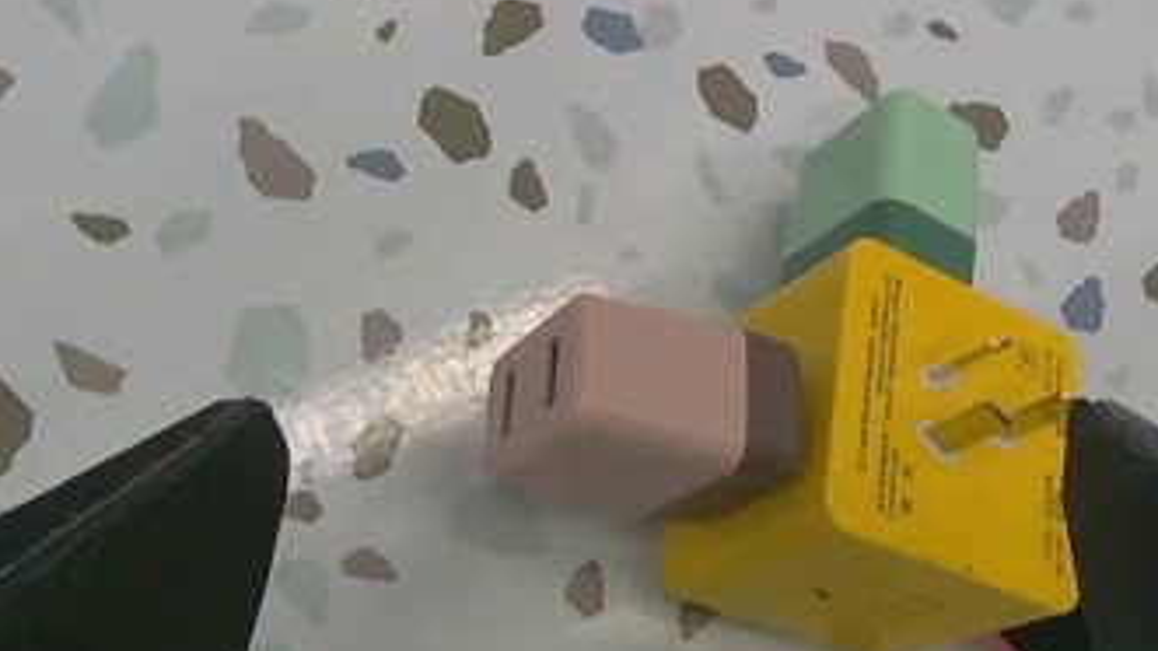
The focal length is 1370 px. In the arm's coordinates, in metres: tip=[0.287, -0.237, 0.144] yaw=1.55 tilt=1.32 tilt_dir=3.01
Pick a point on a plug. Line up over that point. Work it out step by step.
Plug: at (624, 407)
Spot straight below the gripper: (398, 618)
Offset right in the picture ≈ 0.021 m
Offset up in the picture ≈ 0.026 m
Picture right, in the arm's axes = (cos(yaw), sin(yaw)) = (cos(1.55), sin(1.55)) = (0.021, 1.000)
Picture up, in the arm's axes = (-sin(yaw), cos(yaw)) = (-1.000, 0.021)
Move = offset right · picture right + offset up · picture up = 0.021 · (0.021, 1.000) + 0.026 · (-1.000, 0.021) = (-0.026, 0.022) m
New position = tip + move = (0.287, -0.237) + (-0.026, 0.022) = (0.261, -0.215) m
Distance to move = √((-0.026)² + 0.022²) = 0.034 m
Lined up already (within 0.02 m)? 0.034 ≥ 0.02, so no
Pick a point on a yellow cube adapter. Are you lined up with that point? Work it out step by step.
Yellow cube adapter: at (911, 537)
Spot straight below the gripper: (398, 618)
Offset right in the picture ≈ 0.074 m
Offset up in the picture ≈ 0.009 m
Picture right, in the arm's axes = (cos(yaw), sin(yaw)) = (cos(1.55), sin(1.55)) = (0.021, 1.000)
Picture up, in the arm's axes = (-sin(yaw), cos(yaw)) = (-1.000, 0.021)
Move = offset right · picture right + offset up · picture up = 0.074 · (0.021, 1.000) + 0.009 · (-1.000, 0.021) = (-0.007, 0.074) m
New position = tip + move = (0.287, -0.237) + (-0.007, 0.074) = (0.280, -0.163) m
Distance to move = √((-0.007)² + 0.074²) = 0.074 m
Lined up (within 0.02 m)? 0.074 ≥ 0.02, so no
